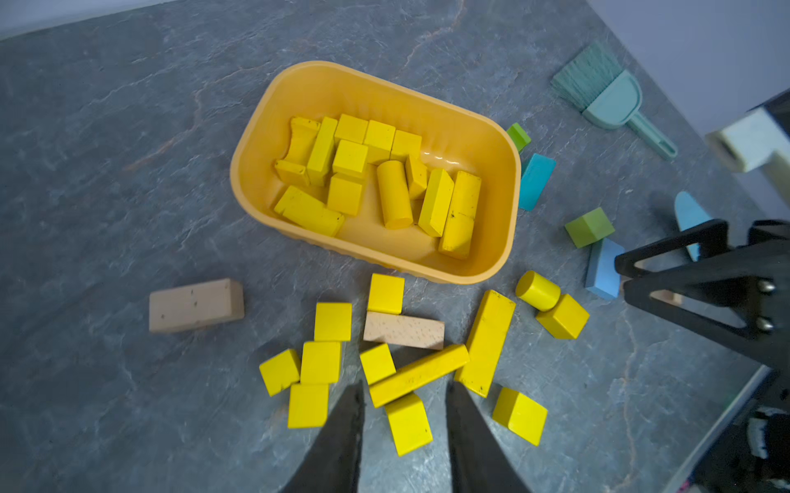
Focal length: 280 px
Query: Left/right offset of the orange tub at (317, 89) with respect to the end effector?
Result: 8.3 cm left.
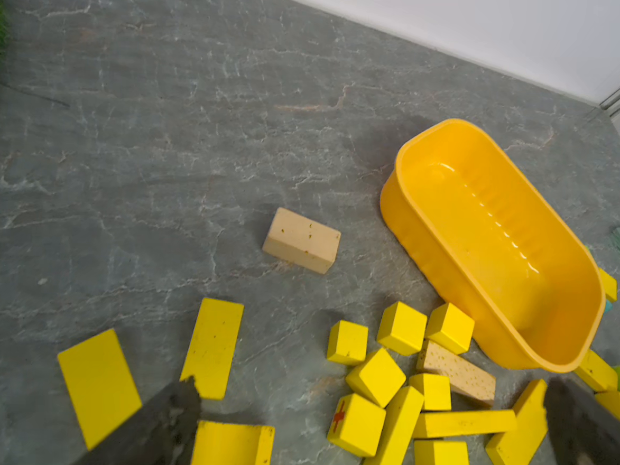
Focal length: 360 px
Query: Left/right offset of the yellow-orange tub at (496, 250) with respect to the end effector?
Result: 16.0 cm right.
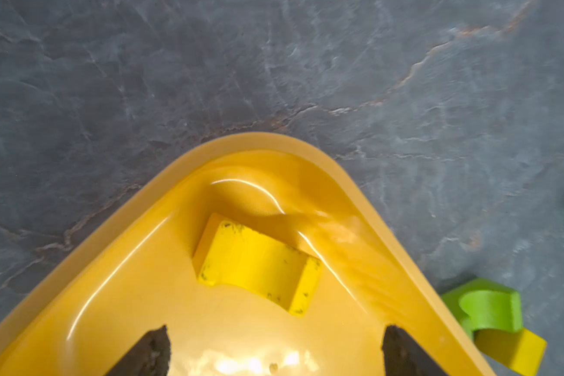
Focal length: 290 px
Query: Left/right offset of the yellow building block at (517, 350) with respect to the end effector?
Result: 17.6 cm right.
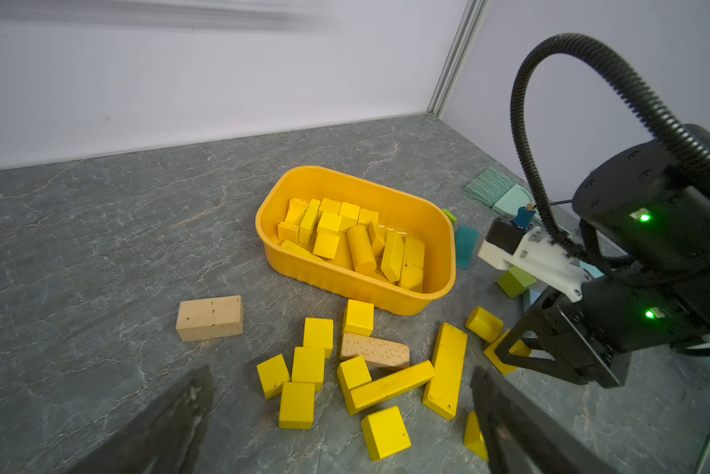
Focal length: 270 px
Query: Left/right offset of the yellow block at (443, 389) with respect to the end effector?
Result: 11.0 cm right.
